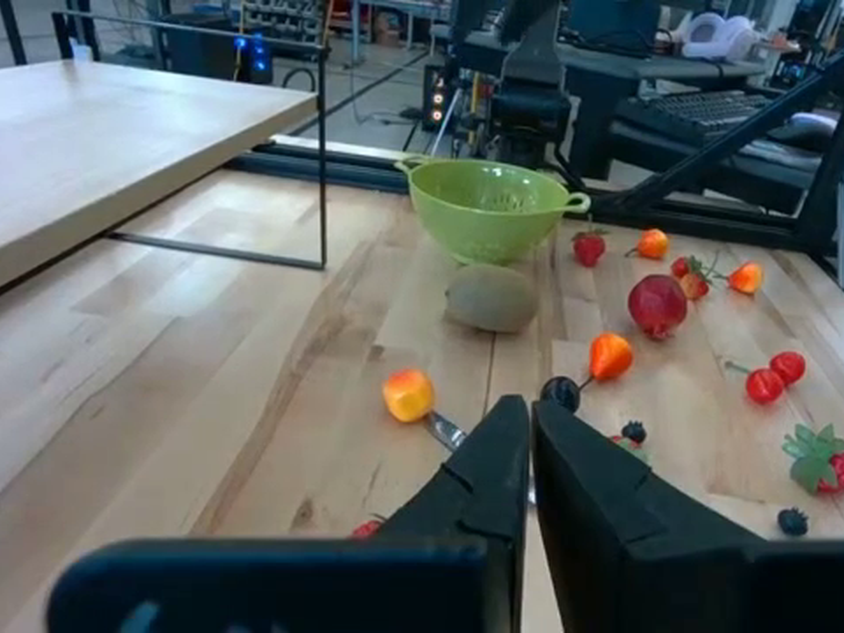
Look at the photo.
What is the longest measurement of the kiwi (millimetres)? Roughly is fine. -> It comes to about 69 millimetres.
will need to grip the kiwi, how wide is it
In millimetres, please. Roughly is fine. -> Best guess: 49 millimetres.
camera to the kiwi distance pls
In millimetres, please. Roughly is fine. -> That's 427 millimetres.
